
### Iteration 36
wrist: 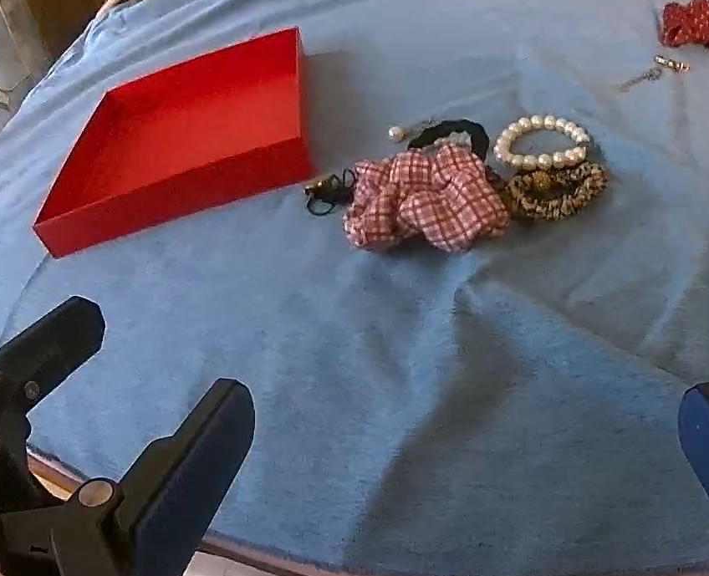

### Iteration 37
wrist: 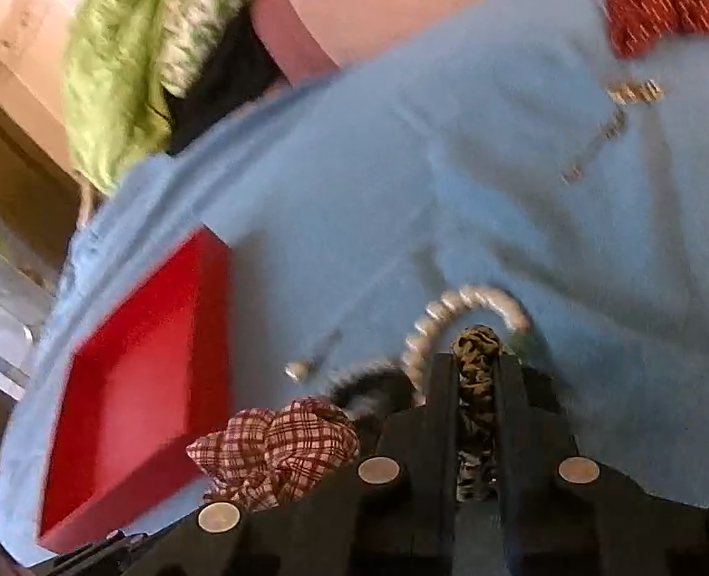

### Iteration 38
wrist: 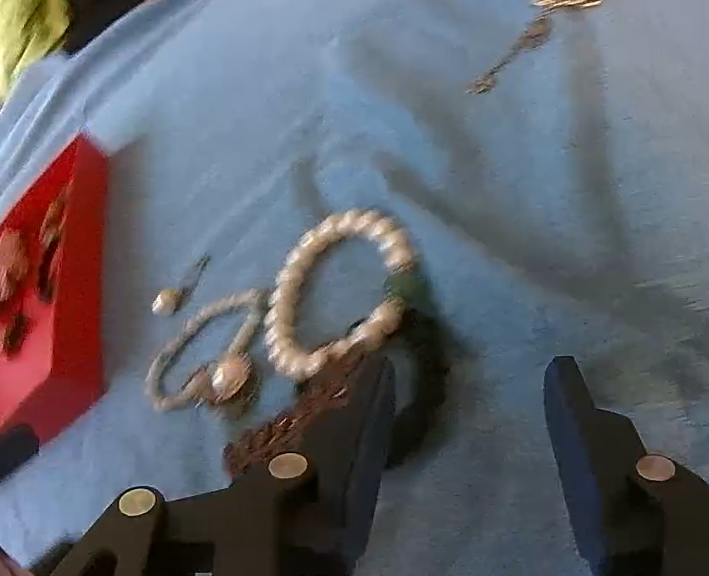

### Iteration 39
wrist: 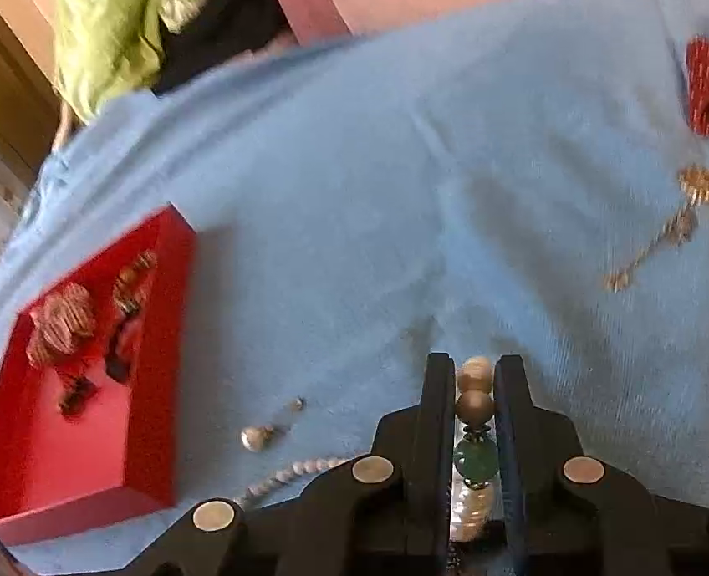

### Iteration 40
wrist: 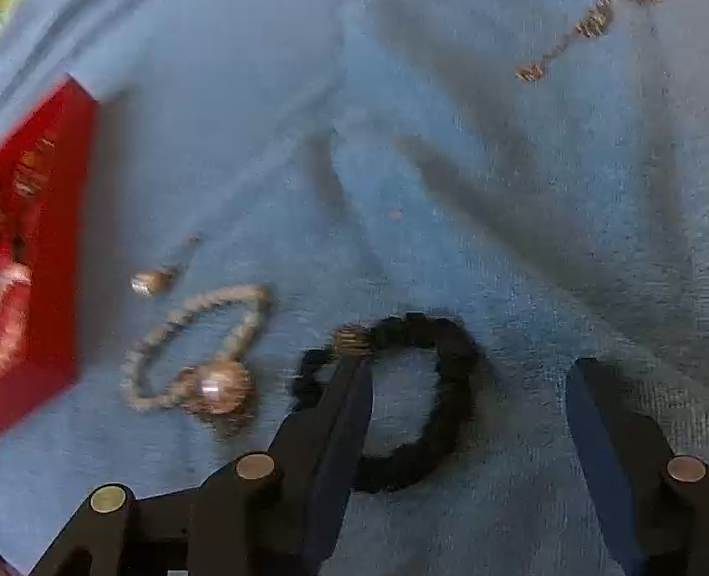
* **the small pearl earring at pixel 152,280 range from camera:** 21.8 centimeters.
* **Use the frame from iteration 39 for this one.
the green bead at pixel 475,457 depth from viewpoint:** 11.5 centimeters.
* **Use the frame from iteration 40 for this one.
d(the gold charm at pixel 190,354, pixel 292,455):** 12.2 centimeters.
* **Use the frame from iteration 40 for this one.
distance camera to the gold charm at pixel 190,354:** 19.7 centimeters.
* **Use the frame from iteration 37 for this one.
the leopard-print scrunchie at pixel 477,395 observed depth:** 11.5 centimeters.
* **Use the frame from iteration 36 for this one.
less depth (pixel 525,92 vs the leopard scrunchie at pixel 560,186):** The leopard scrunchie at pixel 560,186.
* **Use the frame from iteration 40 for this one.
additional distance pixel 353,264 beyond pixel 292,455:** 8.9 centimeters.
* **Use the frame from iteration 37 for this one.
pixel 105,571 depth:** 16.9 centimeters.
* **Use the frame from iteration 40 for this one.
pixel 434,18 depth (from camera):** 21.4 centimeters.
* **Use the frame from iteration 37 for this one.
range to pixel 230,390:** 33.7 centimeters.
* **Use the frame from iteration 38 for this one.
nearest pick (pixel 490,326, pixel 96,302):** Pixel 490,326.
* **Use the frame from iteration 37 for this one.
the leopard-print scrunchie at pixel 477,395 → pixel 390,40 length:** 56.9 centimeters.
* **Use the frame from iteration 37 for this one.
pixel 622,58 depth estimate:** 25.9 centimeters.
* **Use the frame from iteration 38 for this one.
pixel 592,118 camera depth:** 16.8 centimeters.
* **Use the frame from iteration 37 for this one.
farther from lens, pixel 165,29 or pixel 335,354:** Pixel 165,29.
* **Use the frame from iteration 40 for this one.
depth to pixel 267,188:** 21.5 centimeters.
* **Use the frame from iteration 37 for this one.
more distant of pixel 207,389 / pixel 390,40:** Pixel 390,40.
